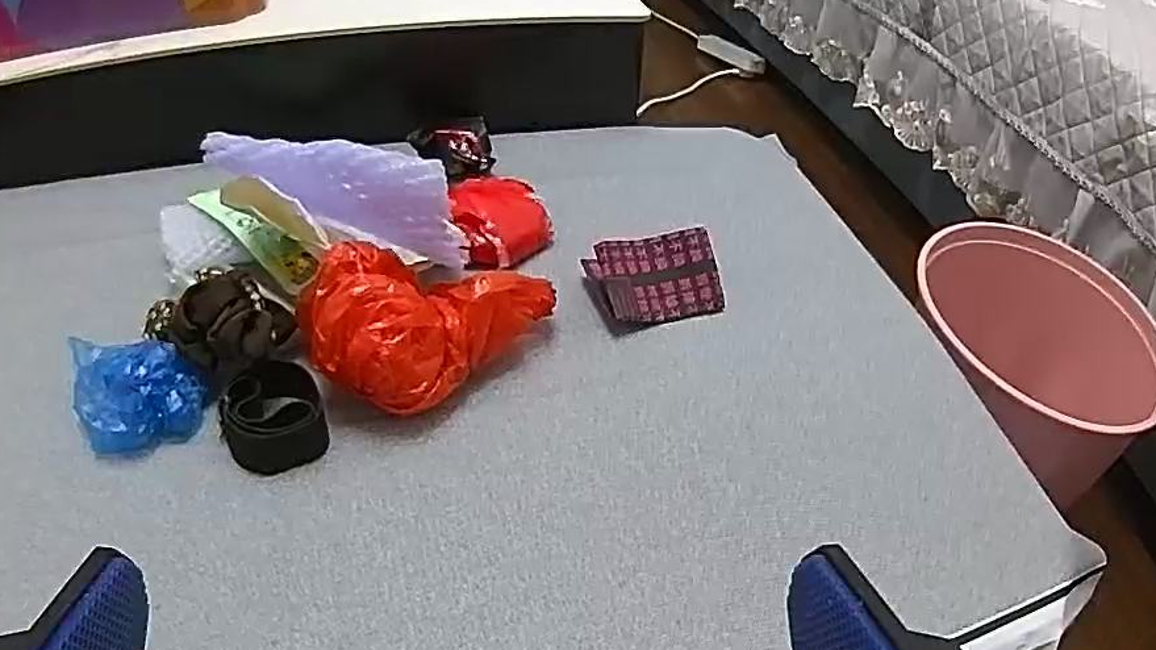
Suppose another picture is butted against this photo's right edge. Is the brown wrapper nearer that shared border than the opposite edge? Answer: no
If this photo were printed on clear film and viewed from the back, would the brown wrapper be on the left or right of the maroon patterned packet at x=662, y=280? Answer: right
